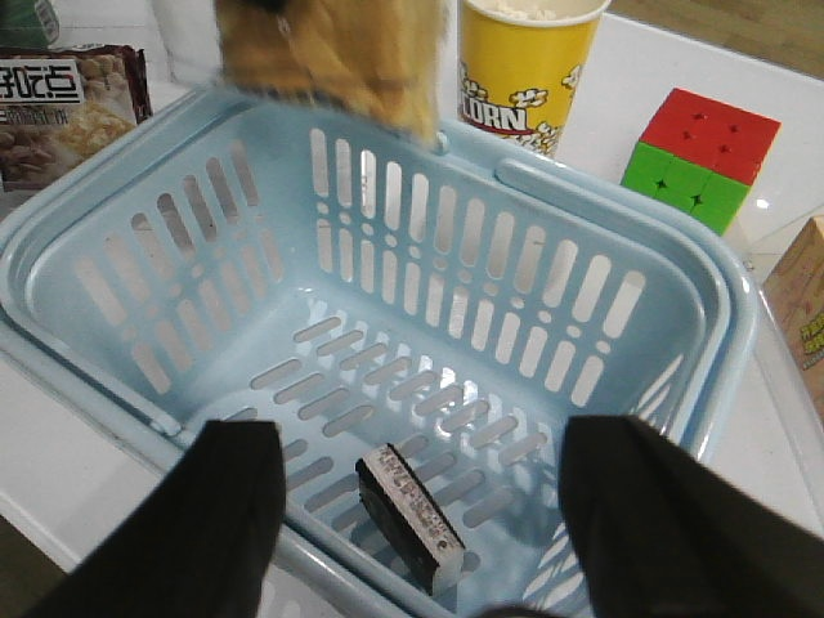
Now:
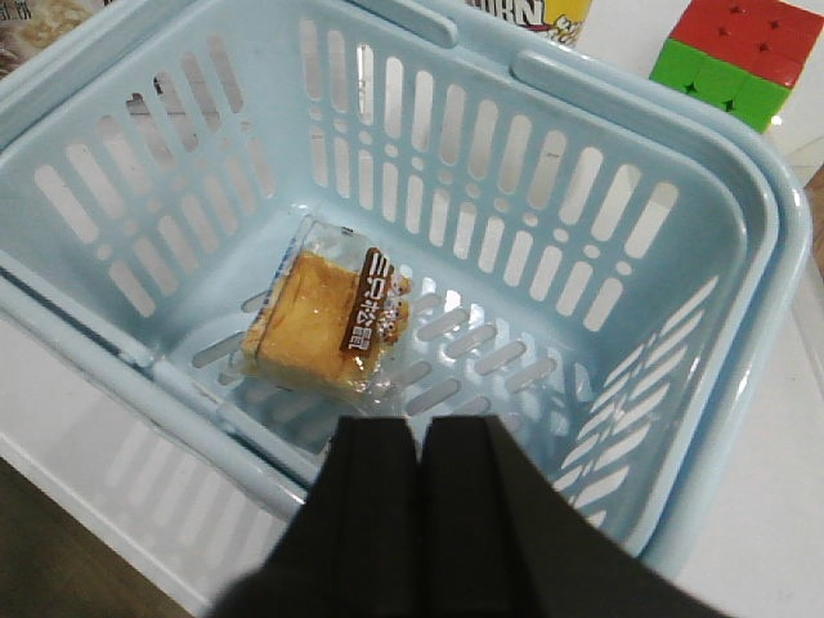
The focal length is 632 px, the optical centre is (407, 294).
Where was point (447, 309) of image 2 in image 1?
[443, 385]
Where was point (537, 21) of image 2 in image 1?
[521, 126]
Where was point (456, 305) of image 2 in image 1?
[451, 382]
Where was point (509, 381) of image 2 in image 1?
[502, 455]
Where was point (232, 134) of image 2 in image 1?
[247, 226]
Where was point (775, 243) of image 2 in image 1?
[728, 324]
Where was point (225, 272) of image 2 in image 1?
[236, 351]
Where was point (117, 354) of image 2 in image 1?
[149, 424]
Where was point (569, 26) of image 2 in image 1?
[550, 130]
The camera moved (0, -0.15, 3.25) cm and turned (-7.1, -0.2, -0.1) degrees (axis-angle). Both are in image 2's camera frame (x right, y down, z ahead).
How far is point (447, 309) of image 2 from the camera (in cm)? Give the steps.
Match in image 1: (443, 385)
Lens distortion: small
Corrected for the turn = (443, 385) rotated by (7.1, 0.2, 0.1) degrees = (445, 306)
Shift in y = 306 - 309 = -3 px, too small to triangulate
Depth ~ 42.4 cm
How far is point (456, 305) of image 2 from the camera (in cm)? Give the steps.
Match in image 1: (451, 382)
Lens distortion: small
Corrected for the turn = (451, 382) rotated by (7.1, 0.2, 0.1) degrees = (453, 303)
Shift in x = 453 - 456 = -3 px, too small to triangulate
Depth ~ 42.6 cm
